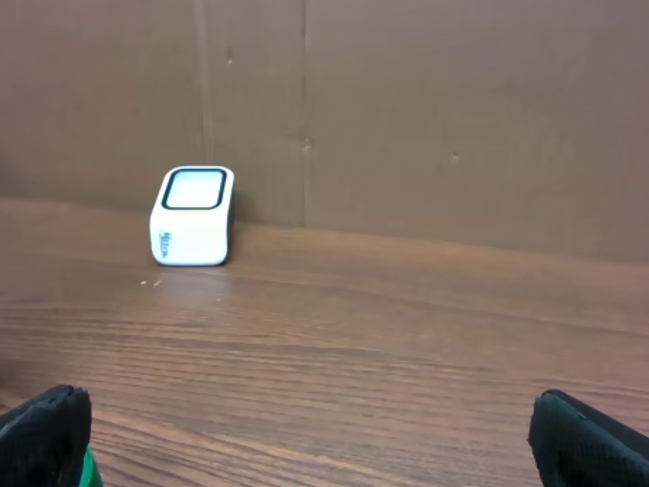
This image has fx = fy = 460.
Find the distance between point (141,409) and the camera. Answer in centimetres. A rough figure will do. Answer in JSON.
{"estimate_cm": 34}
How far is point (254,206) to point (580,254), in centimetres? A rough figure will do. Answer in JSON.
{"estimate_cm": 44}
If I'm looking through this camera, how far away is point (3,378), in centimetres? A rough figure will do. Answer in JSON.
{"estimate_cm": 36}
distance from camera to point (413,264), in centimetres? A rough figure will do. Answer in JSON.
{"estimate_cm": 56}
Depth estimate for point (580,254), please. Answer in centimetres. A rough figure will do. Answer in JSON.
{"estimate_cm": 59}
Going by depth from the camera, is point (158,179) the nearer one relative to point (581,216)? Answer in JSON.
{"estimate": false}
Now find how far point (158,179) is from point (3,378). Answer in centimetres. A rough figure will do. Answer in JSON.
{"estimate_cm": 38}
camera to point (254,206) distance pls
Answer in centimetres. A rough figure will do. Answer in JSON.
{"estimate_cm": 67}
